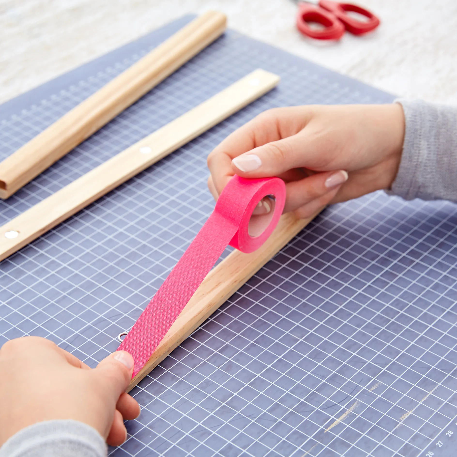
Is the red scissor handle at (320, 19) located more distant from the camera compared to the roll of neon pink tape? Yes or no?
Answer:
Yes
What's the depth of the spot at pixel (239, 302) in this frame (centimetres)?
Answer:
The camera is 45.2cm from the spot at pixel (239, 302).
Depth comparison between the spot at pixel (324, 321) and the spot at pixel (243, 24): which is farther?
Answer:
The spot at pixel (243, 24), I'd say.
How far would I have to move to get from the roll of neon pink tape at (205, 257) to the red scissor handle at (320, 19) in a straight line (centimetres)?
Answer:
Around 32.7cm, point to point.
